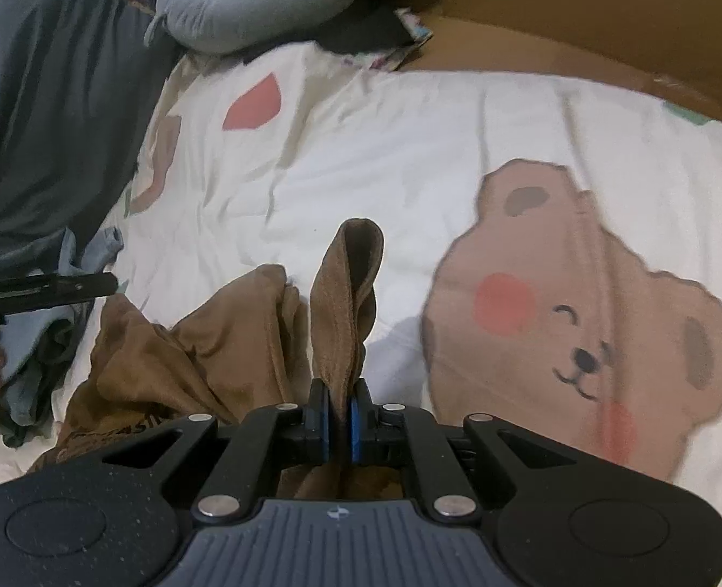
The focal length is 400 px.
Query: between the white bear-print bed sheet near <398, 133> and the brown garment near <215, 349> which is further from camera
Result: The white bear-print bed sheet.
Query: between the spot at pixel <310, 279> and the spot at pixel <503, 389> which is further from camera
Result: The spot at pixel <310, 279>.
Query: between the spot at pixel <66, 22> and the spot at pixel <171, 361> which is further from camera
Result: The spot at pixel <66, 22>.
